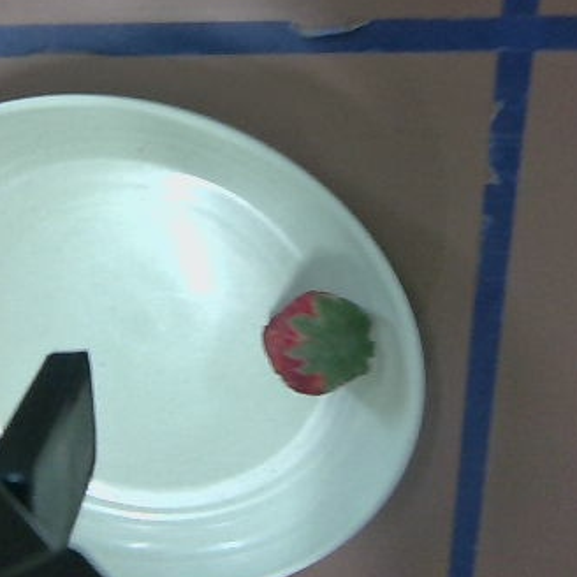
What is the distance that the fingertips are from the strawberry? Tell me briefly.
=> Right now, the strawberry is 9.4 centimetres from the gripper tips.
